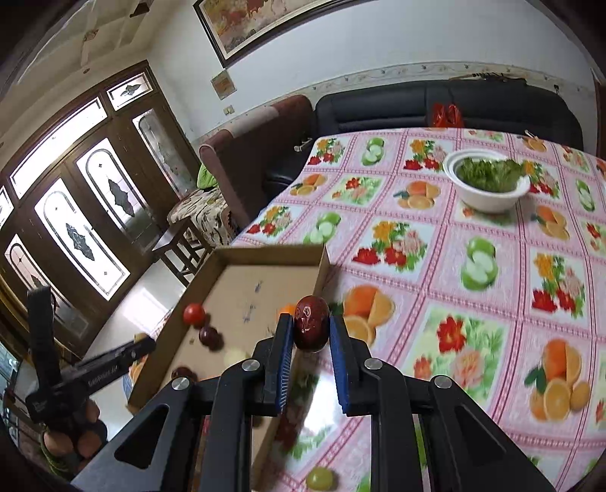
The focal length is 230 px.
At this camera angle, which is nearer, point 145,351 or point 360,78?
point 145,351

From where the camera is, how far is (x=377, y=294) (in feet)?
0.87

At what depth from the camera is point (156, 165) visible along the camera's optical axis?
244.1 cm

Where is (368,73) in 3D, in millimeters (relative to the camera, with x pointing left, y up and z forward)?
(-420, 1332, 1224)

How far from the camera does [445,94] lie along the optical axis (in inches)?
35.51

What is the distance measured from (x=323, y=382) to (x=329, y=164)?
46.7 cm

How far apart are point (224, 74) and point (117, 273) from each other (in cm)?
270.8

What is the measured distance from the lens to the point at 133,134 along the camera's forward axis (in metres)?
2.01

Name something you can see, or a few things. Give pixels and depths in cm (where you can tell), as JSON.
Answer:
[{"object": "desk", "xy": [492, 302], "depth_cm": 19.4}, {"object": "framed painting", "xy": [261, 27]}, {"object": "dark red date", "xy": [311, 327], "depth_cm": 11.2}]

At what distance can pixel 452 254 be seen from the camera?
0.26 metres

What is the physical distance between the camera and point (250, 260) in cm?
37.1

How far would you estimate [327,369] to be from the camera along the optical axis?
221 millimetres

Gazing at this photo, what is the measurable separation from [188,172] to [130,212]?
1035 mm

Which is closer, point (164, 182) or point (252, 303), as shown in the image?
point (252, 303)

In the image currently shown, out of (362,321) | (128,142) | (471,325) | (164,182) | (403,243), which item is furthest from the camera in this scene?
(164,182)

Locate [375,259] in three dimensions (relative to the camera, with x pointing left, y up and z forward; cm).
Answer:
(-8.8, 0.2, 30.3)

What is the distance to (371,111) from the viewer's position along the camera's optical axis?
124.1cm

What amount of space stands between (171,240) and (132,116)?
2160 millimetres
